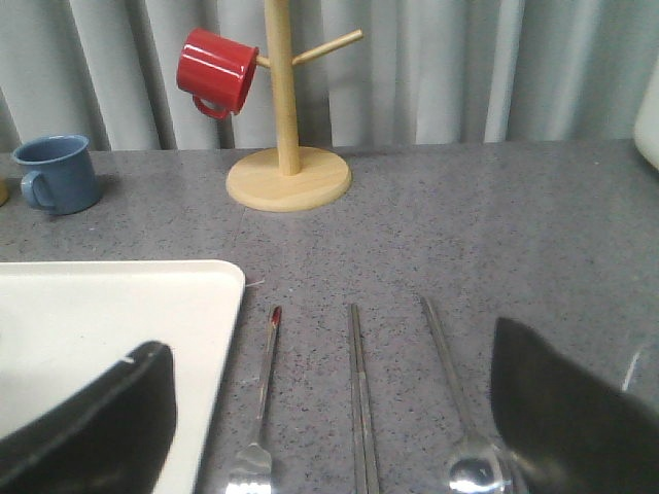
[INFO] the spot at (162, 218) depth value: 54 centimetres
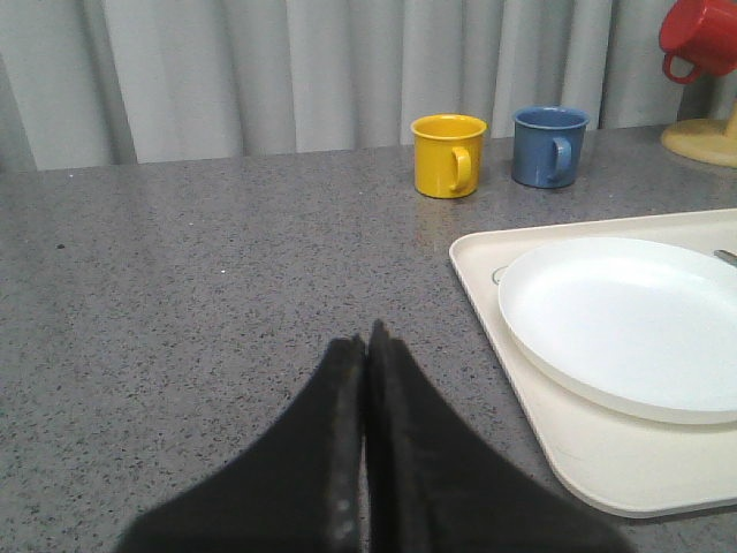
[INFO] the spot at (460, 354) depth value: 38 centimetres
